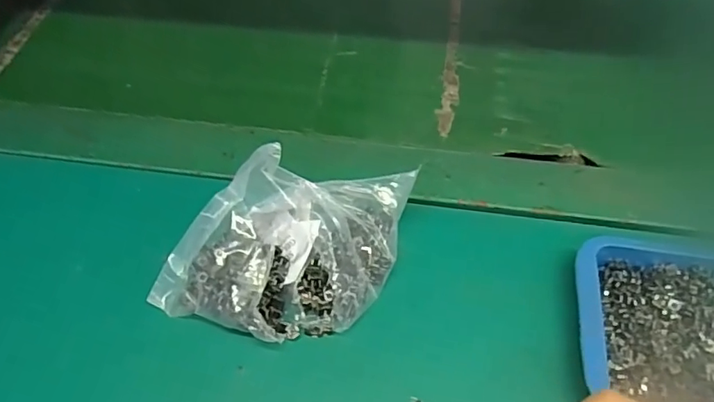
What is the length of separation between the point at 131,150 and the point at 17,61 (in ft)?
0.605

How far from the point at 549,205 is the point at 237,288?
0.726 feet

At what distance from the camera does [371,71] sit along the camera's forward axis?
1.626 feet

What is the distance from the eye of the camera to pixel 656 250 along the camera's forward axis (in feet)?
1.157

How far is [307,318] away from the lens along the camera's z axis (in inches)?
13.28

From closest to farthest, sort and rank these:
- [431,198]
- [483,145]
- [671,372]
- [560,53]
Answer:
[671,372], [431,198], [483,145], [560,53]

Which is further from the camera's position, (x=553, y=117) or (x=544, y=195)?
(x=553, y=117)

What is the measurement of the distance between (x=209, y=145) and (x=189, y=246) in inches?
4.41

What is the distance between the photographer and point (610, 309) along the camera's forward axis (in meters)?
0.327

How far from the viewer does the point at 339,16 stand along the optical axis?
563 millimetres

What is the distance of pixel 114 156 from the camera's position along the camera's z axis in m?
0.436

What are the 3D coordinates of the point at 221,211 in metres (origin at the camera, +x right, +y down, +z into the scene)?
(-0.083, 0.006, 0.338)

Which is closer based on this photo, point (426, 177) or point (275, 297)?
point (275, 297)

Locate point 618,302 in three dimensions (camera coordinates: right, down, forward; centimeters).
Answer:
(15.7, 6.1, 33.0)

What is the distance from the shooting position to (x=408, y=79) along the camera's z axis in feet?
1.602

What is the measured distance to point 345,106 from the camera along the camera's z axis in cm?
47.2

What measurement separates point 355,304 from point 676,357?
0.183 m

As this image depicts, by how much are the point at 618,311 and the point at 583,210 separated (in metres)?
0.083

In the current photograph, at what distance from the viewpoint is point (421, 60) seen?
1.642 ft

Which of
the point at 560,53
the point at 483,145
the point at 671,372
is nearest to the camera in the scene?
the point at 671,372

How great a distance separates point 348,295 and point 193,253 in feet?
0.328

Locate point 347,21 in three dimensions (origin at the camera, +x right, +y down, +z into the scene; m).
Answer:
(-0.010, -0.184, 0.564)

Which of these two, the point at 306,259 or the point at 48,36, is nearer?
the point at 306,259
